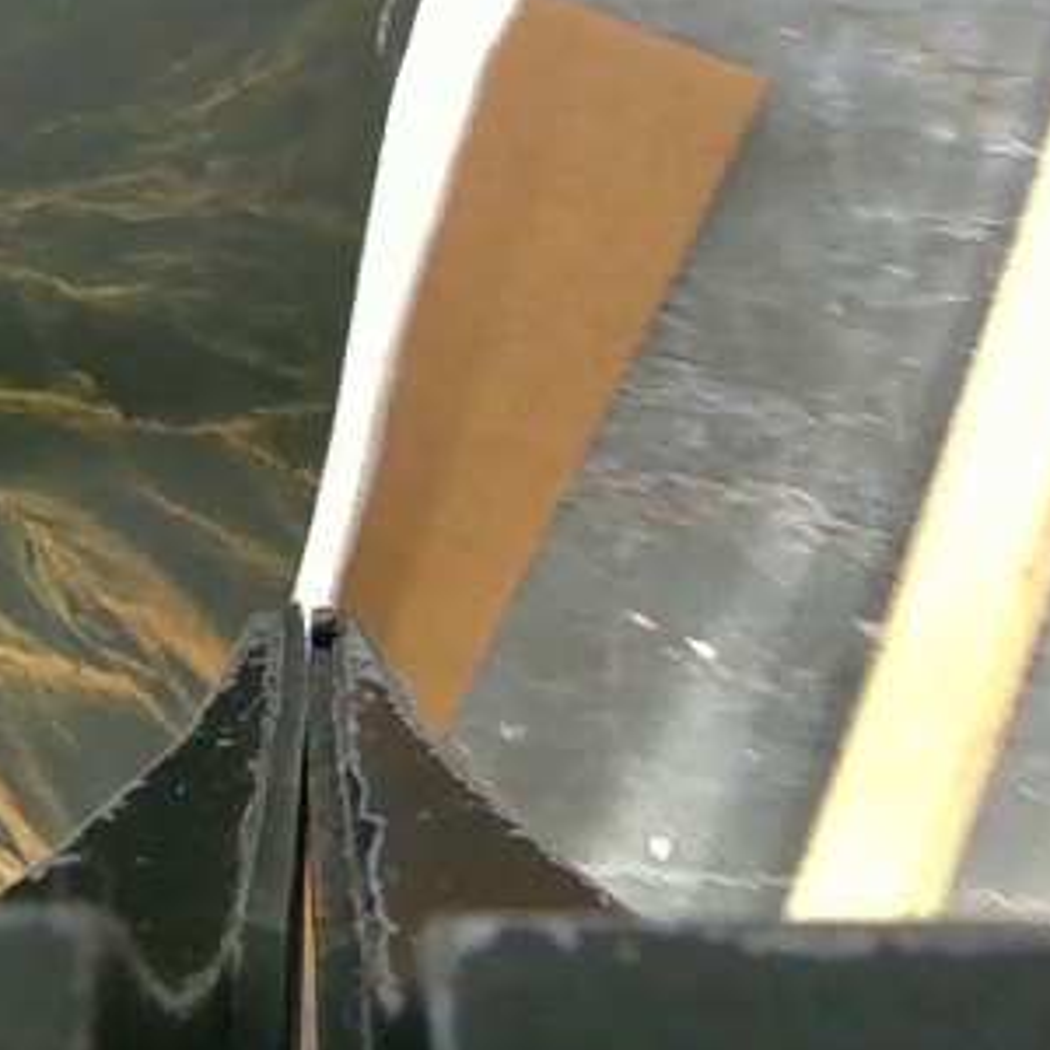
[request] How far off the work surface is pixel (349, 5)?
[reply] Its height is 0.0 cm.
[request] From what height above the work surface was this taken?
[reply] The camera is at 25.1 cm.
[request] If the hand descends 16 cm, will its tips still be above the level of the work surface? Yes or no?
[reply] No
